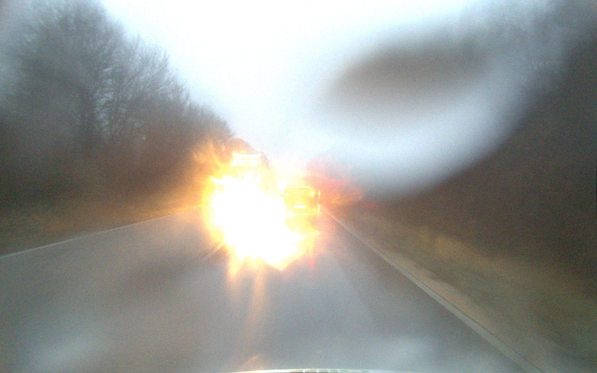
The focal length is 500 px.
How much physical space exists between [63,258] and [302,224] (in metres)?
14.1

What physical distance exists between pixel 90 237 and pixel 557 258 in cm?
1225

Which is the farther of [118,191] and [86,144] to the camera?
[118,191]

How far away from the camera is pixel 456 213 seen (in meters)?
20.4

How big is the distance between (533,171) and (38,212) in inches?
672

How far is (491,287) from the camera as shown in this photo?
23.9 ft

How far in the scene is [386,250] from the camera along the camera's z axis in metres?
12.0

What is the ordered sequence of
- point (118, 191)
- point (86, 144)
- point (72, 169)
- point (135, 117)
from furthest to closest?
point (135, 117) > point (118, 191) > point (86, 144) > point (72, 169)

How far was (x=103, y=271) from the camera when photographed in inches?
334

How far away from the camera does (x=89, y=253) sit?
35.0ft

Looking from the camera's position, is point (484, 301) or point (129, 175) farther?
point (129, 175)

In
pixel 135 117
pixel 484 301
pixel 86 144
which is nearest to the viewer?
pixel 484 301

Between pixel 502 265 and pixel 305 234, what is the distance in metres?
14.2

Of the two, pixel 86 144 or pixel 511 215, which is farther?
pixel 86 144

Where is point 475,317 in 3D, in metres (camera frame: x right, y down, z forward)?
(2.08, 1.54, 6.06)

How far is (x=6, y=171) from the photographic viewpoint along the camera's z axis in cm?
1729

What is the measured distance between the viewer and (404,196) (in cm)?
3202

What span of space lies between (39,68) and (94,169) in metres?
5.16

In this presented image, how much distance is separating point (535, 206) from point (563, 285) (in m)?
6.02

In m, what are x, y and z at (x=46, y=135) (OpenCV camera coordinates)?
(-10.56, -1.90, 20.66)

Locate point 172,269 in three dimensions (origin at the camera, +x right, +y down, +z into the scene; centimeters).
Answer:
(-232, 146, 888)

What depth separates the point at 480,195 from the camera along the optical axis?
1982 cm

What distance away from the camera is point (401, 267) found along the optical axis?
9.72 meters
